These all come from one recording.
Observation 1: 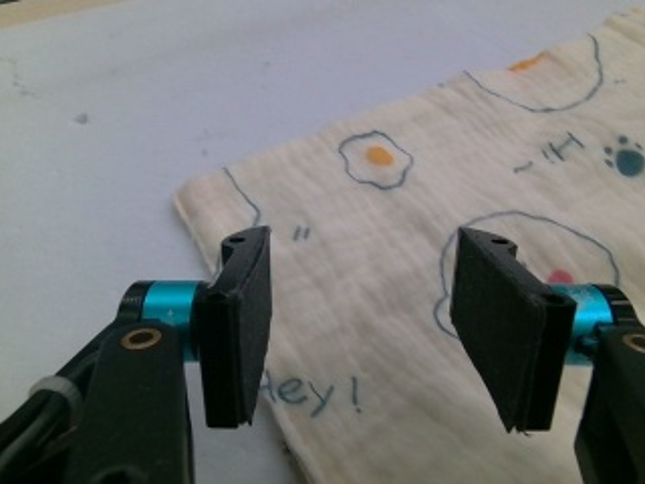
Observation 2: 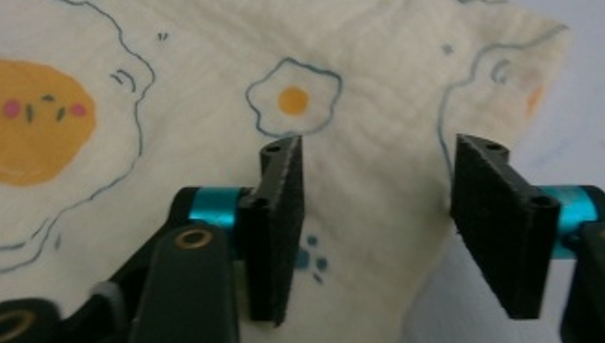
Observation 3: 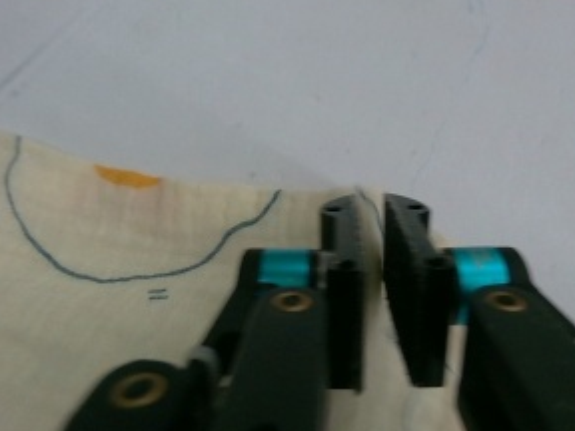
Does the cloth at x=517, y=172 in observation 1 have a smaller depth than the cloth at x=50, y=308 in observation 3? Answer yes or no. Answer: no
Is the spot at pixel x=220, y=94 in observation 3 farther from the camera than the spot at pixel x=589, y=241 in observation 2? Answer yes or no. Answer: yes
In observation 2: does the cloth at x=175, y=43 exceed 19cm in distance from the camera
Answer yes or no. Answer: no
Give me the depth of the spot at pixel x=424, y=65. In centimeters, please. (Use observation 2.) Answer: approx. 11.4cm
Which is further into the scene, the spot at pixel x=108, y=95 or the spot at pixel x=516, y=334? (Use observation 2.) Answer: the spot at pixel x=108, y=95
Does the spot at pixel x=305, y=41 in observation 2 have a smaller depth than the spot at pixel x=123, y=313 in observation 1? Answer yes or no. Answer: no
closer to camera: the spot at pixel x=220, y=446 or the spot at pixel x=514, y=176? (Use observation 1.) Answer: the spot at pixel x=220, y=446
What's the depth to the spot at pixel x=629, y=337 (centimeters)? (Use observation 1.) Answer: approx. 6.7cm
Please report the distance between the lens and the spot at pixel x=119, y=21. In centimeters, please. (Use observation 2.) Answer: approx. 13.5cm
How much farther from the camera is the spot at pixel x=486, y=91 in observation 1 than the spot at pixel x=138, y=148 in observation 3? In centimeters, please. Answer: 4.9cm
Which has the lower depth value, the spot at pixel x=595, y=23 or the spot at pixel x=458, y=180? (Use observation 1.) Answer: the spot at pixel x=458, y=180
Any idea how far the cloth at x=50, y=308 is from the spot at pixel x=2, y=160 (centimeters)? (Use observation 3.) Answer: approx. 5.0cm
